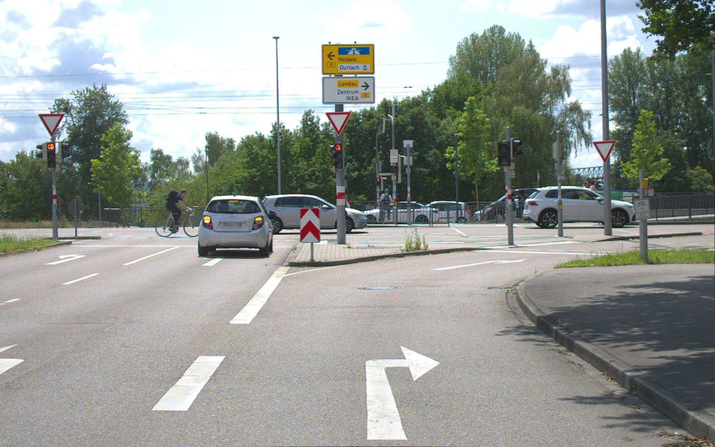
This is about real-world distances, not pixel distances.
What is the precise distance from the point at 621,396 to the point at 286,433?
2.97m

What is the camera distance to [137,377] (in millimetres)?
10479

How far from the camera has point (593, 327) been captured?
44.8 ft

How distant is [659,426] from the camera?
338 inches

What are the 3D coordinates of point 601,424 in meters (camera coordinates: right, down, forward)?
(1.67, 1.38, 8.63)

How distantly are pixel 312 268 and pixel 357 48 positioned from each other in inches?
614

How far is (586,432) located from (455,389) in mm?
1765

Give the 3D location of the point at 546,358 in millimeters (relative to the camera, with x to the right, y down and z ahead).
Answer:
(1799, 1296, 11979)

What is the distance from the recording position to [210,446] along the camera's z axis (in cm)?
773

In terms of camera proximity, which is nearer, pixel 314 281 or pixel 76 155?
pixel 314 281

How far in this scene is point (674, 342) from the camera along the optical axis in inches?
469

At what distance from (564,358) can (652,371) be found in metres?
1.67

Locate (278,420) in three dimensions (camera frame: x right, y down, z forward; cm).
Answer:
(-52, 135, 858)

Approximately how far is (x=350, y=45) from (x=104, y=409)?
104 ft

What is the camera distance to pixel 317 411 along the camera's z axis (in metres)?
8.98

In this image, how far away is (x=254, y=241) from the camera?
30.9 metres

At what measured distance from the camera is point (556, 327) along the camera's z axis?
1422cm

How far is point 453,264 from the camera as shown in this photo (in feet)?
89.8

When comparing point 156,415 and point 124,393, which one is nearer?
point 156,415

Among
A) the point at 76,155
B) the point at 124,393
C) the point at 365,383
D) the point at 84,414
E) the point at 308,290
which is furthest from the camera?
the point at 76,155

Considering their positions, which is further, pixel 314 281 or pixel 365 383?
pixel 314 281

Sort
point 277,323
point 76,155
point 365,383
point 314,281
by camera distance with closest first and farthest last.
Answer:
point 365,383, point 277,323, point 314,281, point 76,155

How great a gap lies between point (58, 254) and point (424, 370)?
20.5 metres
